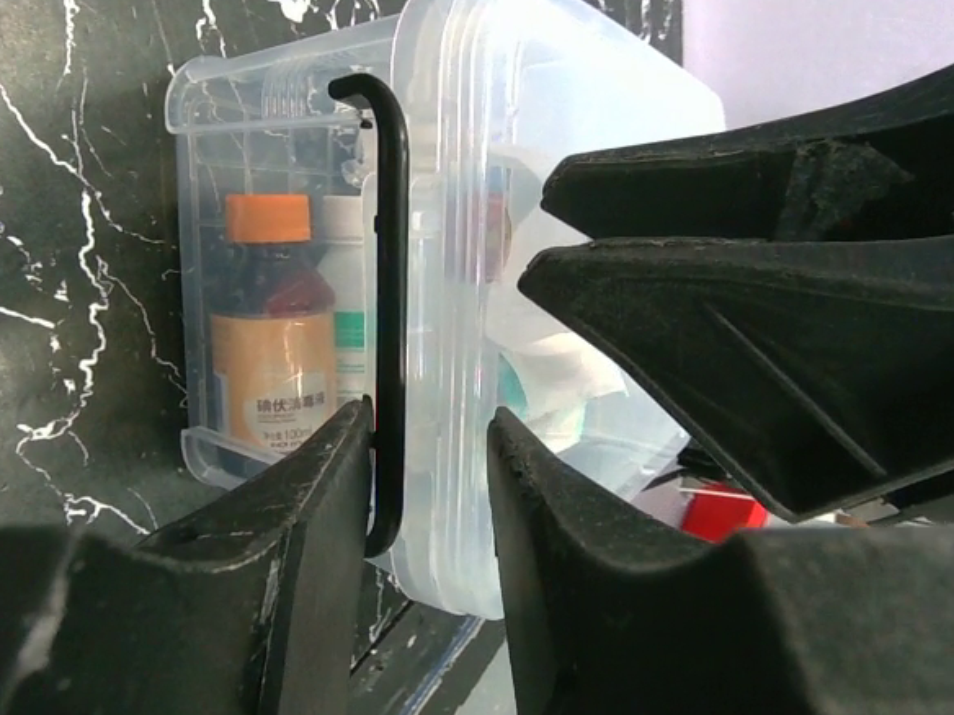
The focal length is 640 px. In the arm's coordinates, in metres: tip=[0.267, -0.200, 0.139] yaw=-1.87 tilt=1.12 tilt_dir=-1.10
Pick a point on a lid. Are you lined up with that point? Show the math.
Lid: pixel (257, 217)
Where the gripper would land if lowered vertically: (427, 417)
Error right in the picture ≈ 0.030 m (measured in the arm's xy plane; from this camera angle, the point appears left of the landing spot)
Error up in the picture ≈ 0.045 m
Picture right, in the arm's axes = (cos(yaw), sin(yaw)) = (cos(-1.87), sin(-1.87)) = (-0.295, -0.956)
Picture up, in the arm's axes = (-sin(yaw), cos(yaw)) = (0.956, -0.295)
Move = error right × picture right + error up × picture up = 0.030 × (-0.295, -0.956) + 0.045 × (0.956, -0.295) = (0.034, -0.042) m
New position = tip + move = (0.267, -0.200) + (0.034, -0.042) = (0.301, -0.242) m
Distance to move = √(0.034² + (-0.042)²) = 0.054 m
Lined up (within 0.02 m)? 0.054 ≥ 0.02, so no
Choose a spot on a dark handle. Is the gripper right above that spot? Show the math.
Dark handle: pixel (361, 90)
Where the gripper would land if lowered vertically: (427, 417)
Error right in the picture ≈ -0.005 m
Error up in the picture ≈ 0.073 m
Picture right, in the arm's axes = (cos(yaw), sin(yaw)) = (cos(-1.87), sin(-1.87)) = (-0.295, -0.956)
Picture up, in the arm's axes = (-sin(yaw), cos(yaw)) = (0.956, -0.295)
Move = error right × picture right + error up × picture up = -0.005 × (-0.295, -0.956) + 0.073 × (0.956, -0.295) = (0.071, -0.017) m
New position = tip + move = (0.267, -0.200) + (0.071, -0.017) = (0.338, -0.217) m
Distance to move = √(0.071² + (-0.017)²) = 0.073 m
Lined up (within 0.02 m)? 0.073 ≥ 0.02, so no
